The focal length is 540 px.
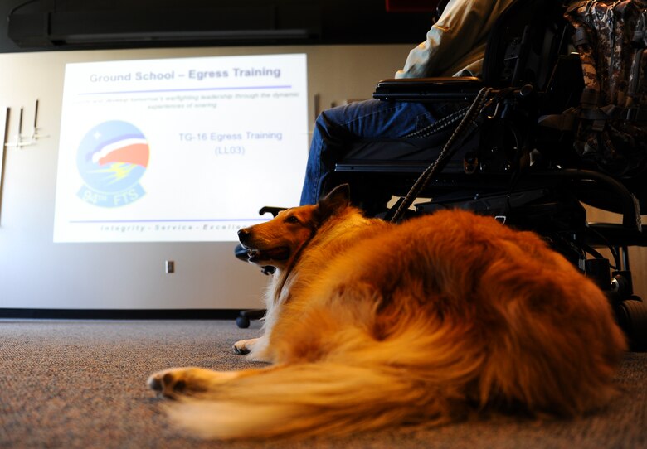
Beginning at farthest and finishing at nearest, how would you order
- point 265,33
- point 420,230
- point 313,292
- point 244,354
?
point 265,33
point 244,354
point 313,292
point 420,230

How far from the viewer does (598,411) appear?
2.75 feet

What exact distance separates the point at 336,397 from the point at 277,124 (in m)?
4.25

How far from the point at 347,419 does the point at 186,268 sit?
171 inches

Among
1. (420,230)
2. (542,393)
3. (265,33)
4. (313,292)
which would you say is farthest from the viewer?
(265,33)

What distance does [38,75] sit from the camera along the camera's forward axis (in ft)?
16.8

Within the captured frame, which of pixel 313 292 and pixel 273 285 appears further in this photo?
pixel 273 285

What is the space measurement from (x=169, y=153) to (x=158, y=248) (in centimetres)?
85

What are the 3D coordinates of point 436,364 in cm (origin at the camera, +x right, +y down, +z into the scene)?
(16, 20, 78)

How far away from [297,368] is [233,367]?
673mm

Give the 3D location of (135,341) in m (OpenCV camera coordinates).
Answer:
(-0.82, 0.51, 2.36)

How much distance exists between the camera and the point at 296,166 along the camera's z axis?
480 centimetres

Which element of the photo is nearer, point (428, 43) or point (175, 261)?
point (428, 43)

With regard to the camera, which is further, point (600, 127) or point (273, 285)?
point (273, 285)

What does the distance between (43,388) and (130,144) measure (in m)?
4.06

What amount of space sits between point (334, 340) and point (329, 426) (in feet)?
0.49

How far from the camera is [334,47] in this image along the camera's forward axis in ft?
16.4

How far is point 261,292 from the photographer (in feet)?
15.6

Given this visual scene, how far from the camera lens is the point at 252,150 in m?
4.82

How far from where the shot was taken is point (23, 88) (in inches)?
202

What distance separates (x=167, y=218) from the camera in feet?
15.9

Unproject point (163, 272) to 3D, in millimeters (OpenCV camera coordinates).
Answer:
(-1439, 437, 4898)

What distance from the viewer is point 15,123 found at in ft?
16.8
